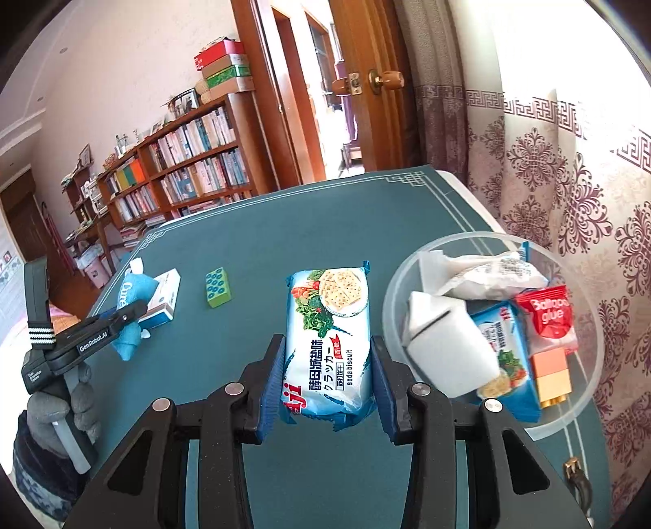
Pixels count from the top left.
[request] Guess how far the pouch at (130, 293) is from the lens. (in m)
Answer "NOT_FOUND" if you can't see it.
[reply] 0.220
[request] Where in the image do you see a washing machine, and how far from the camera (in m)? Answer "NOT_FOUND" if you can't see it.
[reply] NOT_FOUND
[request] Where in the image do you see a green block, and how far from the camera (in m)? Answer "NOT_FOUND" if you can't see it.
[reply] (218, 287), 0.307 meters
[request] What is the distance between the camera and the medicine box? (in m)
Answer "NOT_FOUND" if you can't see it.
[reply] 0.299
